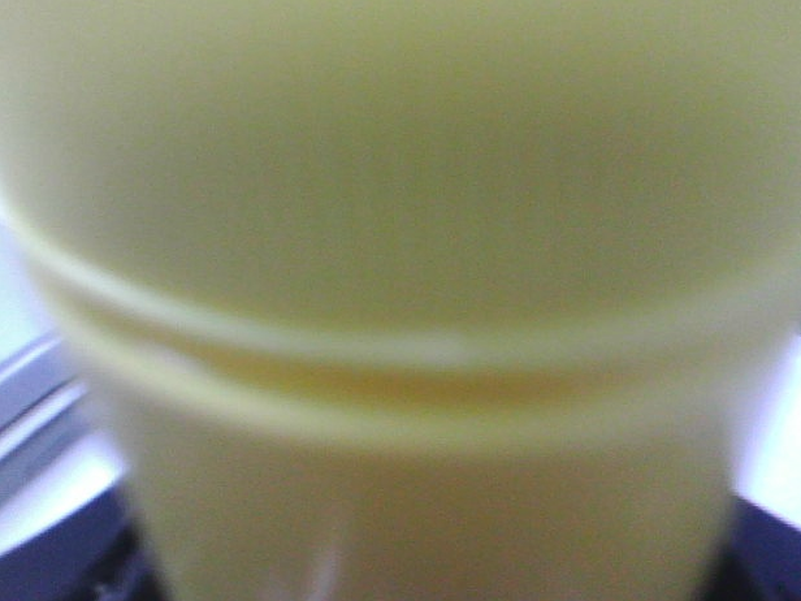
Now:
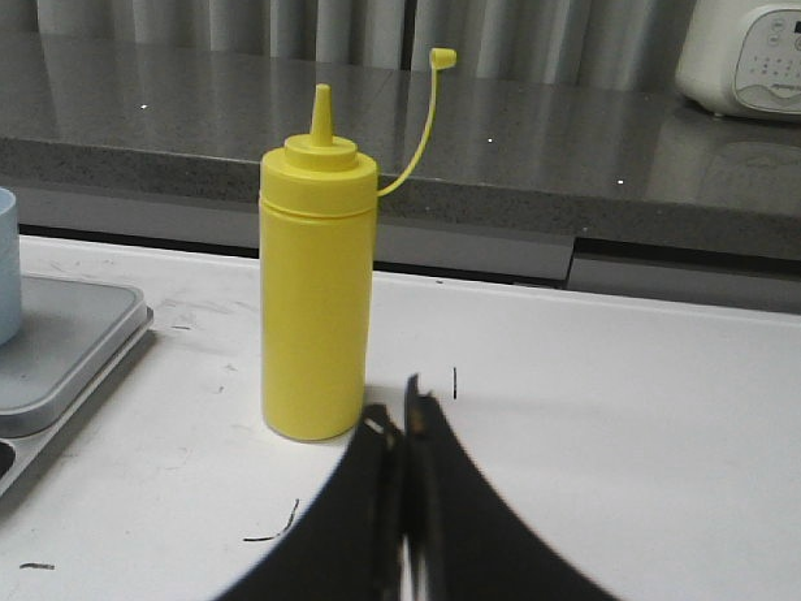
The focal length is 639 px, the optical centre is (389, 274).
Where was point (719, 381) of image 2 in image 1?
out of view
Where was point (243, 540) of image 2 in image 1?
out of view
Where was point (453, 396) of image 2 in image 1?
out of view
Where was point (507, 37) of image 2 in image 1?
out of view
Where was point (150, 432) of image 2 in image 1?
out of view
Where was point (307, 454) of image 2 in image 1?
out of view
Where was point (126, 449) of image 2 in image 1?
out of view
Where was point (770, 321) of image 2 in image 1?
out of view
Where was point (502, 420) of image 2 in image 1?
out of view
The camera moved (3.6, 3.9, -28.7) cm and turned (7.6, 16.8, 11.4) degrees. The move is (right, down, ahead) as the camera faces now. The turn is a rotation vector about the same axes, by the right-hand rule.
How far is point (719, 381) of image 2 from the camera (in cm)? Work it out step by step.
Match in image 1: out of view, so can't triangulate
Depth by eye ~ 48.1 cm
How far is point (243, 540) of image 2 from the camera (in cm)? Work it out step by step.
Match in image 1: out of view, so can't triangulate
Depth by eye ~ 31.8 cm
